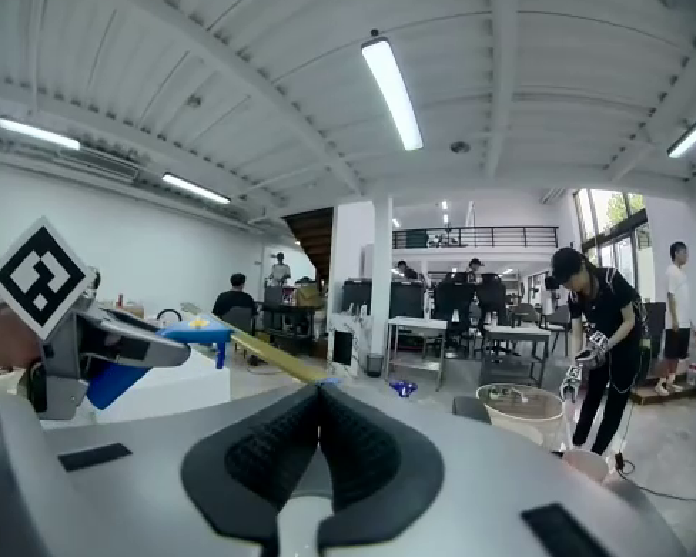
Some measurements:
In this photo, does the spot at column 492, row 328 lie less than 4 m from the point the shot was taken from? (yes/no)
yes

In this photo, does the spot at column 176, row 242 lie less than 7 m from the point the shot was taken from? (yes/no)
yes

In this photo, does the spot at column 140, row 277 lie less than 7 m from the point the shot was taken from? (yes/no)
yes

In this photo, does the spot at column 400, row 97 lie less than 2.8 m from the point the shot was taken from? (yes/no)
yes

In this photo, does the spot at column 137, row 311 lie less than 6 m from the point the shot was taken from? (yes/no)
yes

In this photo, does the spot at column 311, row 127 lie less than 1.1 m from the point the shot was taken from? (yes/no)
no

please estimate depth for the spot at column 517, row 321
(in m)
2.92 m

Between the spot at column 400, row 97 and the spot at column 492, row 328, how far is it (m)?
2.78 m

